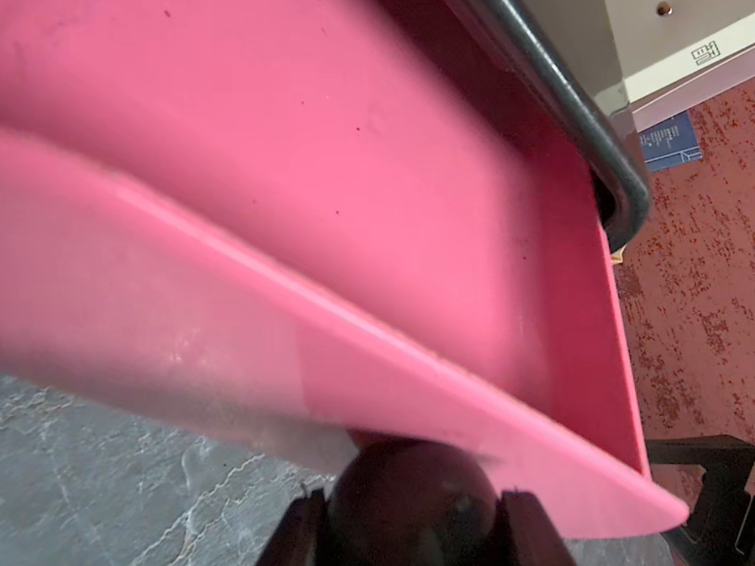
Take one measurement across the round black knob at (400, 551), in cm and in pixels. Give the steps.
Actual size ~ 2.6 cm
Endpoints: (319, 544), (498, 561)
Size in pixels = sqrt((498 - 319)**2 + (561 - 544)**2) = 180 px
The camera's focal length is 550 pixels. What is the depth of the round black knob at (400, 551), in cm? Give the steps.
Depth = focal length * actual size / size in pixels = 550 * 2.6 / 180 = 7.9 cm
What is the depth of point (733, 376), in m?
0.608
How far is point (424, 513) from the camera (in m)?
0.076
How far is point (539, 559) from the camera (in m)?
0.075
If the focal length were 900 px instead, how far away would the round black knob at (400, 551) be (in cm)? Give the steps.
Depth = focal length * actual size / size in pixels = 900 * 2.6 / 180 = 13.0 cm
